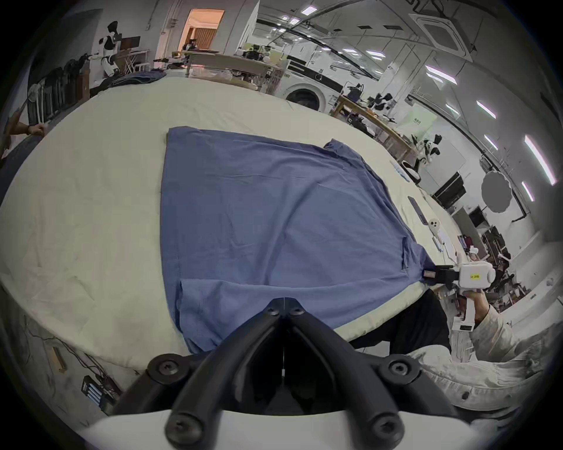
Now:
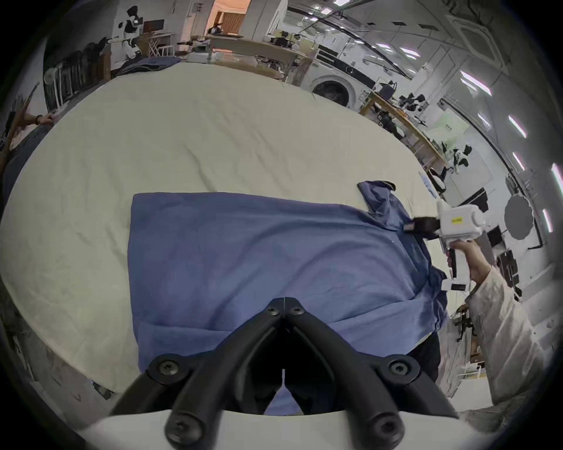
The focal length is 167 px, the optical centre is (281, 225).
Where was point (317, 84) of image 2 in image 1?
[289, 92]
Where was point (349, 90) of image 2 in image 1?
[319, 96]
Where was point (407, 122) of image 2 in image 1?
[376, 121]
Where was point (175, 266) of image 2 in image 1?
[201, 219]
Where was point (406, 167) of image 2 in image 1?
[378, 157]
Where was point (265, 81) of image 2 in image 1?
[245, 91]
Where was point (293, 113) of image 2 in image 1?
[274, 117]
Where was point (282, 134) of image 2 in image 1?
[269, 132]
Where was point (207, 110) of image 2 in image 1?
[204, 114]
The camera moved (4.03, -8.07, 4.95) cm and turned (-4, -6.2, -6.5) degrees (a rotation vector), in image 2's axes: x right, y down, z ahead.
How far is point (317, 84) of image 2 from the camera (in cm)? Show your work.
Same point in image 1: (289, 92)
Lens distortion: too large to triangulate
Estimated depth ≈ 107.1 cm
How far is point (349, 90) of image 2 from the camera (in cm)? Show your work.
Same point in image 1: (319, 96)
Lens distortion: too large to triangulate
Estimated depth ≈ 107.4 cm
